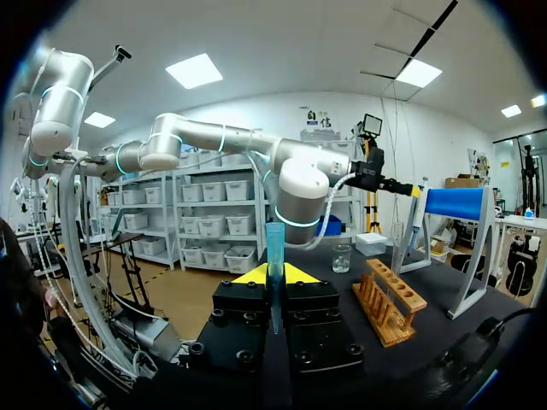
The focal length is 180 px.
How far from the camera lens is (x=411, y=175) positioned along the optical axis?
234.8 centimetres

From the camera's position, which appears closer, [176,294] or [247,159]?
[176,294]

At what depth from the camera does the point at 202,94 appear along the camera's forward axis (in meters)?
2.329

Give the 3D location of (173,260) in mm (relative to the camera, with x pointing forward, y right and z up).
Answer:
(2228, -1530, -889)

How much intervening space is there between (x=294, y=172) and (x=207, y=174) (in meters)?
2.402

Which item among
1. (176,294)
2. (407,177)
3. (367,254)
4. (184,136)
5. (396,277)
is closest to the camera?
(396,277)

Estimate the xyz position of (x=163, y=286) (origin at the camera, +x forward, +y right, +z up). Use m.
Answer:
(1.646, -1.347, -1.033)

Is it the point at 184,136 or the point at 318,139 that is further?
the point at 318,139

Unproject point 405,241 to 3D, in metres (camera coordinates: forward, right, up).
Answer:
(0.450, 0.402, -0.131)

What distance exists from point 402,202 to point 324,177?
279.4 cm

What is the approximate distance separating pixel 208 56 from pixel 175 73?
499 mm

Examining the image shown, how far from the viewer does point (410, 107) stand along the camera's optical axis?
229.6 centimetres

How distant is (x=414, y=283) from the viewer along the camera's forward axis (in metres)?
0.364

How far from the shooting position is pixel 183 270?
216.0 cm

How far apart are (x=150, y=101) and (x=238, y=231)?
2.600m

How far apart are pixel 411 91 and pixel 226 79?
115.99 inches

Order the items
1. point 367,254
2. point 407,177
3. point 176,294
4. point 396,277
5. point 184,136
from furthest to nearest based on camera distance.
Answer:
point 407,177
point 176,294
point 367,254
point 184,136
point 396,277

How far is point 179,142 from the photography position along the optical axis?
51.0cm

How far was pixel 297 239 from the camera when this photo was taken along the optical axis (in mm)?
376

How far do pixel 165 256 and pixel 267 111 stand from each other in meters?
2.755

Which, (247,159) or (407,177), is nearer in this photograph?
(247,159)

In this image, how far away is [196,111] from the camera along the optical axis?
2.662m

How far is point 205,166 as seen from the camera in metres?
2.122
